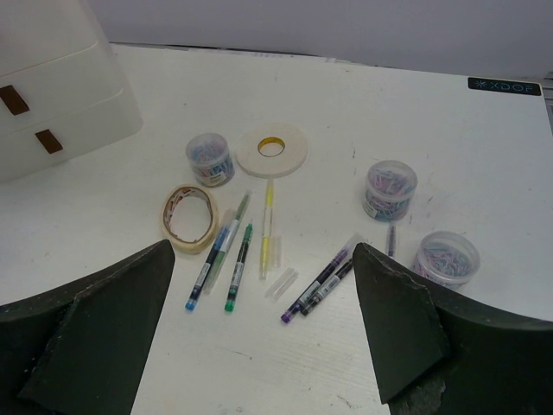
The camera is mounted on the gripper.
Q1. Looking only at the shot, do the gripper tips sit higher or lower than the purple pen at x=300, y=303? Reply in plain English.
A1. The gripper tips are higher in the shot.

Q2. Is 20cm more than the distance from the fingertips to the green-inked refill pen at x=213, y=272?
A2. nope

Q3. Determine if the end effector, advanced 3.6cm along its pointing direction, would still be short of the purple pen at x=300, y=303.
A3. yep

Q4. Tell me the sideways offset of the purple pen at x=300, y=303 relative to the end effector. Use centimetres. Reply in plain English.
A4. The TCP must translate sideways to align with the purple pen at x=300, y=303, by 3.2cm to the right.

